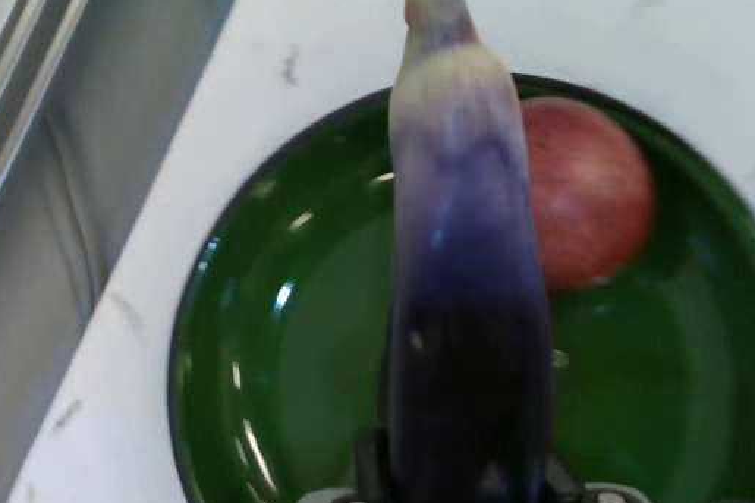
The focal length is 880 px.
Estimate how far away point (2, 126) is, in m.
0.431
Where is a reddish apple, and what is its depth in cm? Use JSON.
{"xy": [588, 192], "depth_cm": 29.1}
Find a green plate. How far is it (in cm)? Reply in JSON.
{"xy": [274, 354], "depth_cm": 37.5}
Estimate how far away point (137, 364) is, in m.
0.402
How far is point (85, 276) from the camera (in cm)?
52.1
